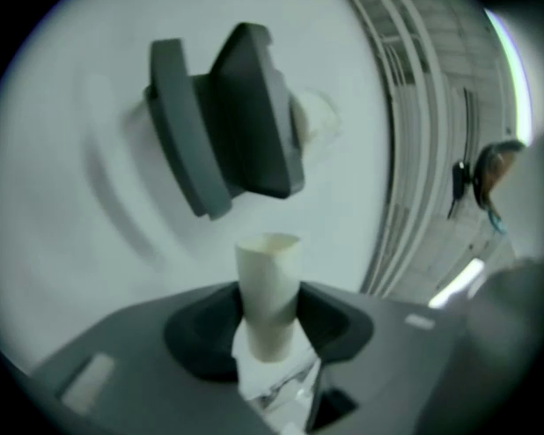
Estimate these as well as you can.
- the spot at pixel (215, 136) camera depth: 13.9 centimetres
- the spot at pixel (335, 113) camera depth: 12.0 centimetres
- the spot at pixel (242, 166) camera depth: 16.8 centimetres
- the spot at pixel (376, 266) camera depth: 215.7 centimetres
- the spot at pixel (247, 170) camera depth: 16.3 centimetres
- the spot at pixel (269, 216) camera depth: 23.3 centimetres
